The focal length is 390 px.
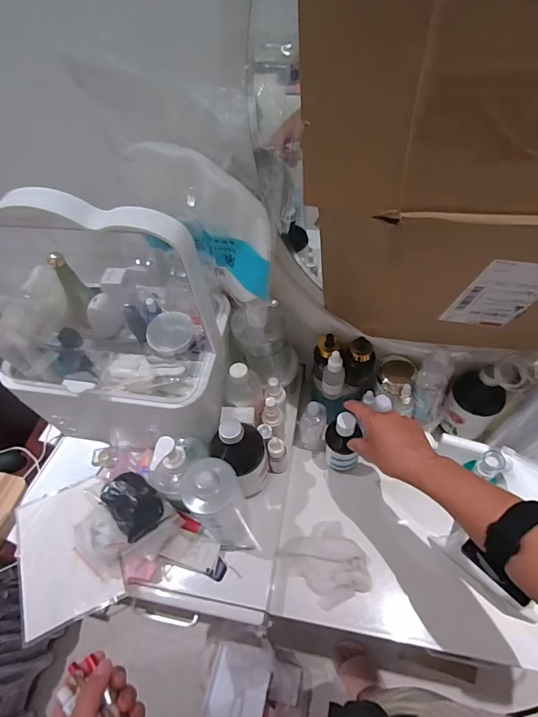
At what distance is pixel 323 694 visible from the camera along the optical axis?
107.3 centimetres

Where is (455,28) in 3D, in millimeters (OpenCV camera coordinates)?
(109, -194, 230)

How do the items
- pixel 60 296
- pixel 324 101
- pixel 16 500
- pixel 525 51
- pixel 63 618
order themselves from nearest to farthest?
pixel 525 51 < pixel 324 101 < pixel 63 618 < pixel 60 296 < pixel 16 500

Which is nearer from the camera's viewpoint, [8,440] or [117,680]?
[117,680]

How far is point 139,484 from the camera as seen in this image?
0.523 metres

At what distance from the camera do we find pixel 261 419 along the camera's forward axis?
590 mm

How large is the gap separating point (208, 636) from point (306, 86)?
52.71 inches

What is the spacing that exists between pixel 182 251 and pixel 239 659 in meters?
1.171

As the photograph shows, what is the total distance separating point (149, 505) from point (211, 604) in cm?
16.8

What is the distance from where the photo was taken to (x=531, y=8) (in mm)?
220

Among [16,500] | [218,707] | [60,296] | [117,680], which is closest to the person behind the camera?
[117,680]

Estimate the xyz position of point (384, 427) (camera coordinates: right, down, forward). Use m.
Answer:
(0.138, 0.083, 0.470)

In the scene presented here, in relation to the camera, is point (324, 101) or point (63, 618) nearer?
point (324, 101)

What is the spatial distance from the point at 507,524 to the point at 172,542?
417 millimetres

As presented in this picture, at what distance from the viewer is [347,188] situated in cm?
33.0

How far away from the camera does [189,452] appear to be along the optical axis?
0.525 m

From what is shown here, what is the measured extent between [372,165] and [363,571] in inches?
20.62

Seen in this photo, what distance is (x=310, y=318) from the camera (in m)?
0.611

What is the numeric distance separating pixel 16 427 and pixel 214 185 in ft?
2.881

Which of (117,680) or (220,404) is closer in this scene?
(117,680)

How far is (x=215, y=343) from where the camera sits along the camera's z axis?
52.0 centimetres

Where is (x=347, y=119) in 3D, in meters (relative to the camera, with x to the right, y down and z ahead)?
(0.058, -0.175, 0.288)

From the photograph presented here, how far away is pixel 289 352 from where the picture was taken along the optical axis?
1.978 feet
